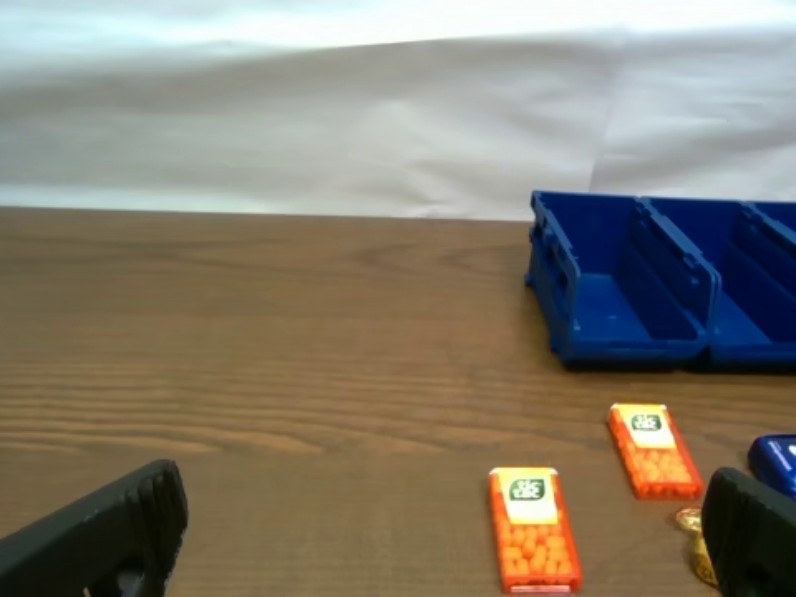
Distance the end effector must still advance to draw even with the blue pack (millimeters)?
171
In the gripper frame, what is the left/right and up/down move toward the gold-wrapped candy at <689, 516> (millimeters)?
right 130 / down 161
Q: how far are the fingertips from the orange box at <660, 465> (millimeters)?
259
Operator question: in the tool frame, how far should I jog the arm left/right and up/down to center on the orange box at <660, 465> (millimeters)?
right 121 / down 150
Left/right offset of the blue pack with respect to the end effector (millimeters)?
right 194
